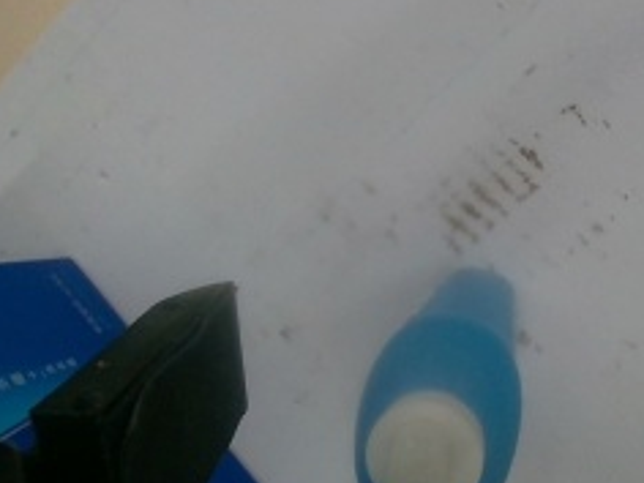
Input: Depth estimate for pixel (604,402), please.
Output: about 314 mm
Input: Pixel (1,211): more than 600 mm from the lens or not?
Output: no
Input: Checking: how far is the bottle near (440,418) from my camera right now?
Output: about 162 mm
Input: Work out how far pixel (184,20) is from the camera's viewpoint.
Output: about 385 mm
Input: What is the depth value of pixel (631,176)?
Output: about 306 mm
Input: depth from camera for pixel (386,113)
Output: about 348 mm
